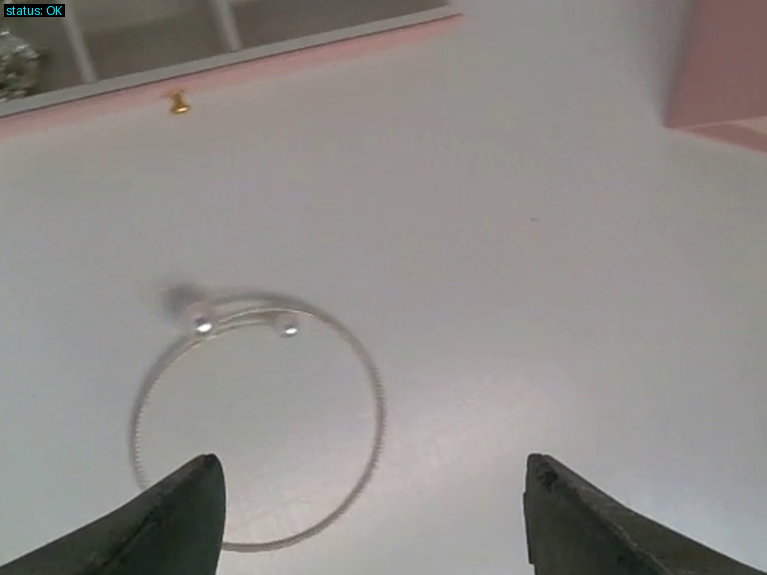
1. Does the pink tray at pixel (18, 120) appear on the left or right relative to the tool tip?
Left
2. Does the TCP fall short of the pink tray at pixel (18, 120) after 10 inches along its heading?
Nope
